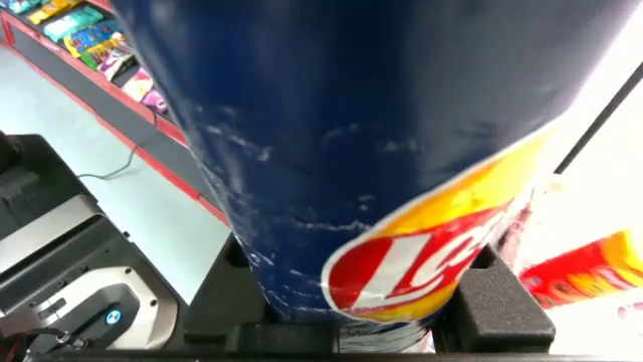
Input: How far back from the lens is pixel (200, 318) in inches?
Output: 2.9
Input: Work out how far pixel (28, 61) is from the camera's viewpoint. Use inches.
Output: 79.4
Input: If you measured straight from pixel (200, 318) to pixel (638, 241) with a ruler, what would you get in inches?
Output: 16.8
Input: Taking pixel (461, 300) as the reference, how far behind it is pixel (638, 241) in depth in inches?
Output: 9.8
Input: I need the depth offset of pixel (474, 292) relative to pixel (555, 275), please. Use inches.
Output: -13.8
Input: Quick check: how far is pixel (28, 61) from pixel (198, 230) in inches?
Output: 68.6
